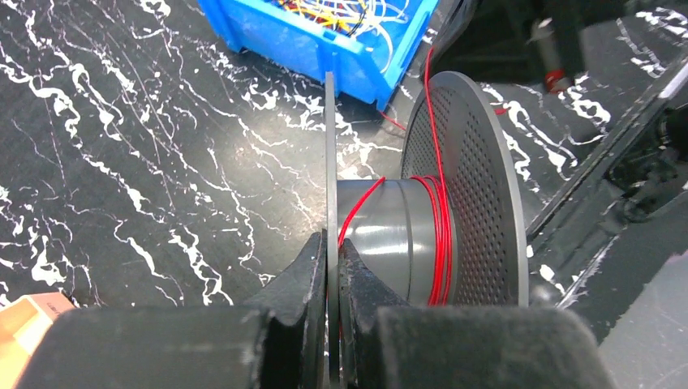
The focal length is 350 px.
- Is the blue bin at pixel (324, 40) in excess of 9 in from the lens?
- yes
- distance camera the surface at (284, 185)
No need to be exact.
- about 40 cm
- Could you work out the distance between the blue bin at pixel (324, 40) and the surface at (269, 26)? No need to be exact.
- about 7 cm
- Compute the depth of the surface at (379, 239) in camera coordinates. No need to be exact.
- about 17 cm
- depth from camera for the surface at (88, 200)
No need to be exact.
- about 40 cm
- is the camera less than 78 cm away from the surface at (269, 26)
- yes
